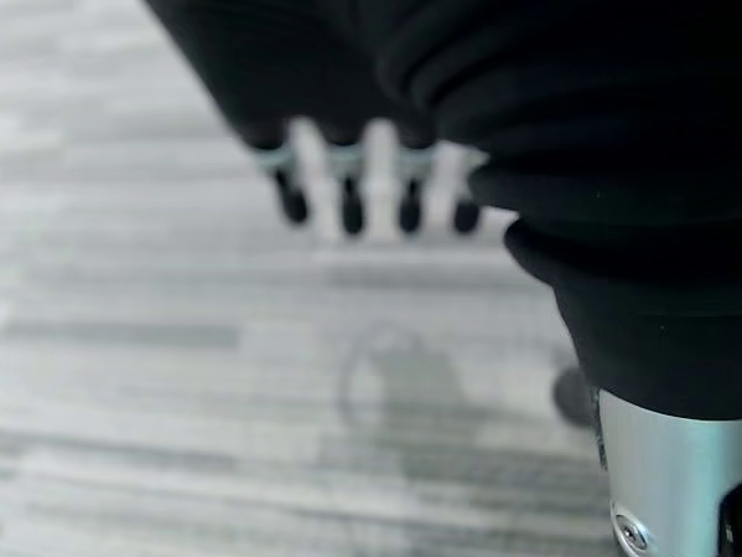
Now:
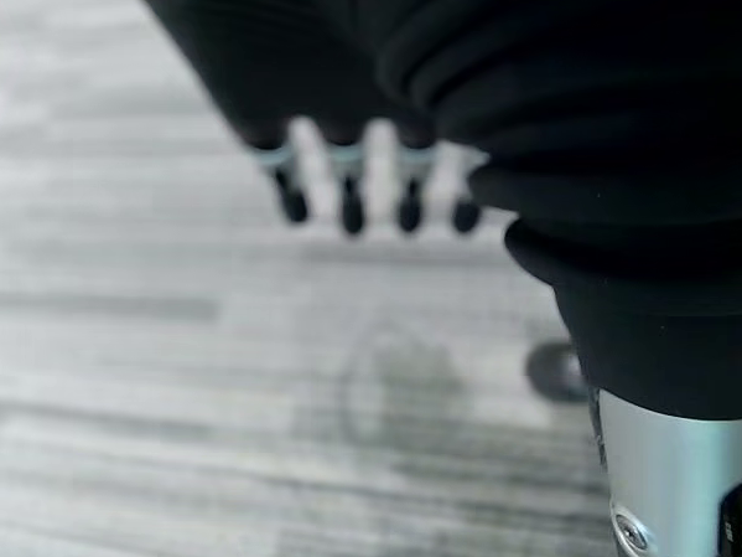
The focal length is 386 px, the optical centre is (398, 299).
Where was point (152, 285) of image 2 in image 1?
[171, 313]
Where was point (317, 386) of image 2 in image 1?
[341, 414]
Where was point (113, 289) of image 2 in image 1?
[131, 317]
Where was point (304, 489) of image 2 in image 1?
[332, 520]
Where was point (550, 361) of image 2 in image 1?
[578, 388]
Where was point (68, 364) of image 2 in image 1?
[89, 394]
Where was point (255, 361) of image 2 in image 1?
[278, 389]
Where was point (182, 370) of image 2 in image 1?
[205, 399]
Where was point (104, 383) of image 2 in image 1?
[126, 414]
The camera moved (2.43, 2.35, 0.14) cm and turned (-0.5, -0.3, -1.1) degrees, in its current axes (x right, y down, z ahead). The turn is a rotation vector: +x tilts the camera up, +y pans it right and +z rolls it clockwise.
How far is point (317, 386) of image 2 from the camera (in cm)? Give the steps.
Same point in image 1: (341, 414)
Lens distortion: small
Without the rotation = (341, 414) rotated by (0.5, 0.3, 1.1) degrees = (341, 409)
Shift in x = 341 - 317 = 24 px
Pixels from centre = 341 - 398 = -57 px
Depth = (focal length × move right - pixels from centre × move ahead) / shift = (386 × 2.43 - (-57) × 0.14) / 24 = (937.98 - (-7.98)) / 24 = 945.96 / 24 = 39.4 cm
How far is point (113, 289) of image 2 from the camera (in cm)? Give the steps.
Same point in image 1: (131, 317)
Lens distortion: small
Without the rotation = (131, 317) rotated by (0.5, 0.3, 1.1) degrees = (134, 308)
Shift in x = 134 - 113 = 21 px
Pixels from centre = 134 - 398 = -264 px
Depth = (focal length × move right - pixels from centre × move ahead) / shift = (386 × 2.43 - (-264) × 0.14) / 21 = (937.98 - (-36.96)) / 21 = 974.94 / 21 = 46.4 cm
